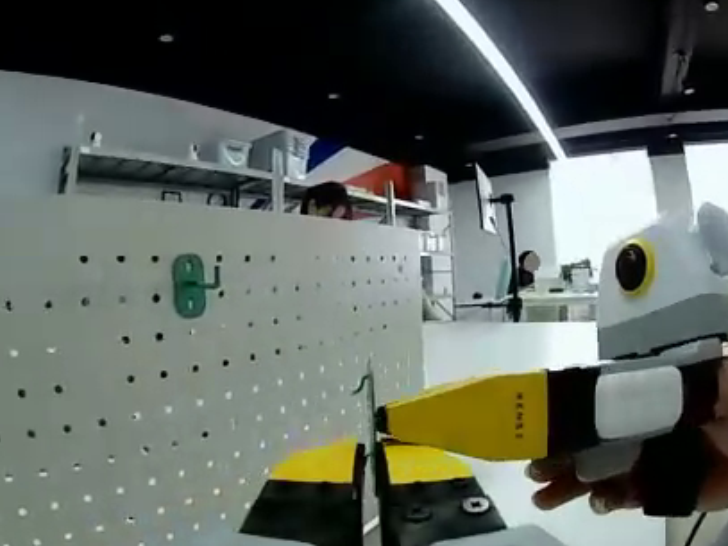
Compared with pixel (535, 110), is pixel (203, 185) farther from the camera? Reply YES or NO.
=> NO
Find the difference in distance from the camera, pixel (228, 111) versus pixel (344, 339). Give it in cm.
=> 256 centimetres
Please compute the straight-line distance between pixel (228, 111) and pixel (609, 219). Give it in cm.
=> 515 centimetres
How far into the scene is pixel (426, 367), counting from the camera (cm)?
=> 118 centimetres
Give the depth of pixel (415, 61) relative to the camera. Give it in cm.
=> 284 centimetres
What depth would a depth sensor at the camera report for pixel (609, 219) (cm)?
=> 470 centimetres
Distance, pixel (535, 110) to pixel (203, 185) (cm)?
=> 324 centimetres
